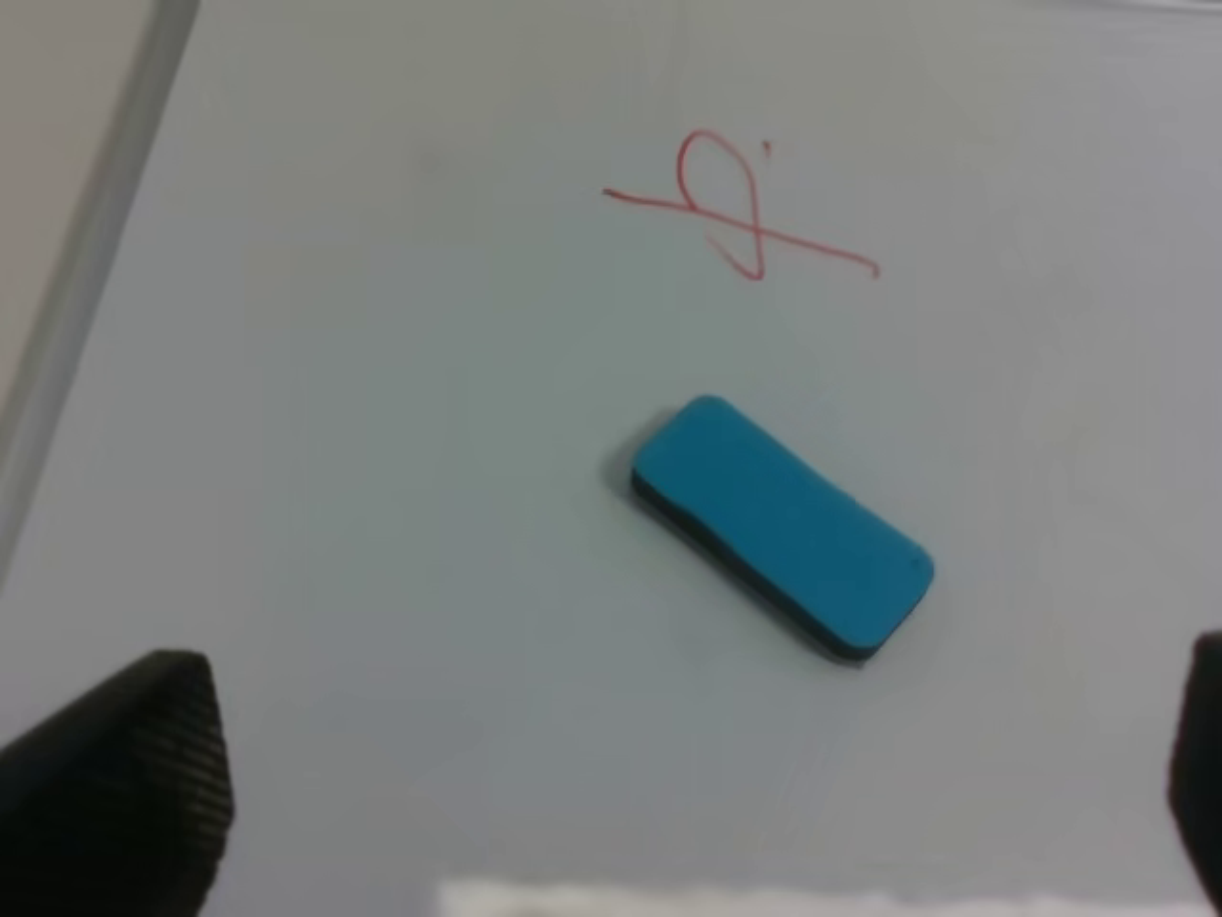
Q1. Does the eraser fit in 2 cm of space side to side?
1) No
2) Yes
A1. 1)

Q2. For the log: distance between the scribble near (736, 209) and the eraser near (783, 530)?
1) 98.7 cm
2) 28.1 cm
3) 15.0 cm
4) 52.7 cm
A2. 3)

Q3. From the image, estimate how long the eraser really is.
1) 16.9 cm
2) 10.8 cm
3) 26.6 cm
4) 6.9 cm
A3. 2)

